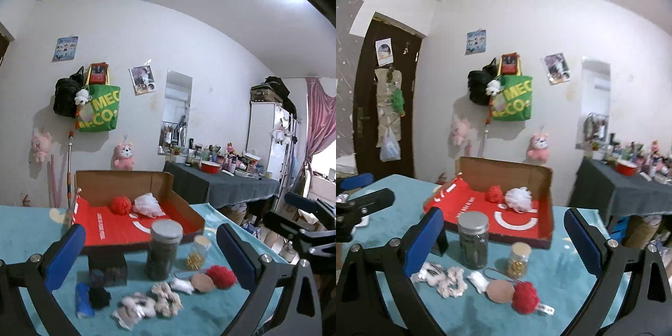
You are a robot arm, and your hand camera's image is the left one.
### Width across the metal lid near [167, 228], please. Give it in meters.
Just about 0.056 m.

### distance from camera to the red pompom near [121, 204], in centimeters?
It's about 52.1 cm away.

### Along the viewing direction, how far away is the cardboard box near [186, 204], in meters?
0.507 m from the camera.

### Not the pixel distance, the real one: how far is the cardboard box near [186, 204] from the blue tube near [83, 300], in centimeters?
Around 40.9 cm, point to point.

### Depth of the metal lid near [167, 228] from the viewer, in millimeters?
Depth: 273 mm.

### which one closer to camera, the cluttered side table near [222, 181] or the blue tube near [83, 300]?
It looks like the blue tube is nearer.

